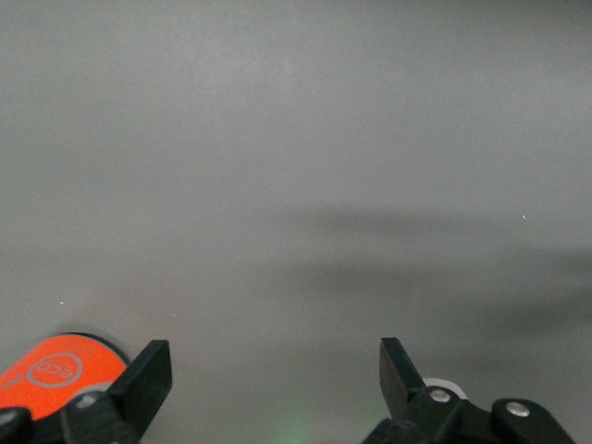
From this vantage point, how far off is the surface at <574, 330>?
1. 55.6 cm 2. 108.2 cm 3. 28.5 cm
1.
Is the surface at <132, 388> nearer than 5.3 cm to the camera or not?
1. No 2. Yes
1.
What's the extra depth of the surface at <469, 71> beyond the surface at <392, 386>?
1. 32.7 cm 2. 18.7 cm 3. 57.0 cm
1.
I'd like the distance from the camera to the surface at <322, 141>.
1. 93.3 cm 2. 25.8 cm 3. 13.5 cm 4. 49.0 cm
4.
